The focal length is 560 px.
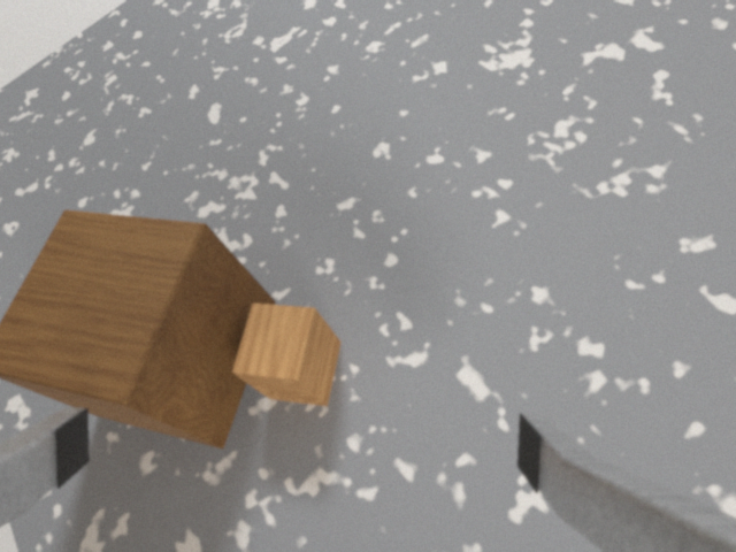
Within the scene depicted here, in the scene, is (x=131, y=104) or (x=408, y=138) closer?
(x=408, y=138)

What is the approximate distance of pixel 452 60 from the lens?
0.909ft

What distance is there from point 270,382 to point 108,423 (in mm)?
86

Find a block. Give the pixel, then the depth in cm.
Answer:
[288,354], 18.6 cm

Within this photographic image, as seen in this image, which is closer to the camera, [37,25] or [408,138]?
[408,138]

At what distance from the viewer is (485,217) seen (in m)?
0.229

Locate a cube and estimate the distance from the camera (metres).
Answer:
(131, 324), 0.170 metres

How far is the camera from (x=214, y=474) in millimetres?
206

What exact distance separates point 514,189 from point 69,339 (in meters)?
0.174

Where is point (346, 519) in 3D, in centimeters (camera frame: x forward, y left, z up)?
(18.7, 0.7, -8.2)

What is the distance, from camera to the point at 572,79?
25.2 centimetres

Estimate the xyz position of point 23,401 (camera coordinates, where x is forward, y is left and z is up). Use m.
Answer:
(0.243, 0.151, -0.055)

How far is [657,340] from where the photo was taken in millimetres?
190

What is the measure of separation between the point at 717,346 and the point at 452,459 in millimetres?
94

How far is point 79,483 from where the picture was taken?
21.8 cm

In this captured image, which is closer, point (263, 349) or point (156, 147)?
point (263, 349)

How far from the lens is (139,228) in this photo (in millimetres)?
188

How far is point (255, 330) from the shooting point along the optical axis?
7.61 inches

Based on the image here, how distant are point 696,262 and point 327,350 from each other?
0.135 m
